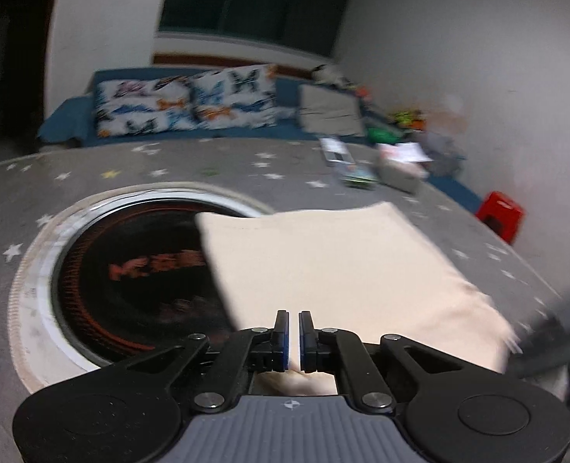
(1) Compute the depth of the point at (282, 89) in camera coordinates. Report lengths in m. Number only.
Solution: 2.09
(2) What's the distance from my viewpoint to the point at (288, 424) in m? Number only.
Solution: 0.05
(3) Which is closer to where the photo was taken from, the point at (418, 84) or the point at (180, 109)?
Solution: point at (180, 109)
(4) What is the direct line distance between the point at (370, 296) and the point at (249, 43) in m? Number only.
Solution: 2.79
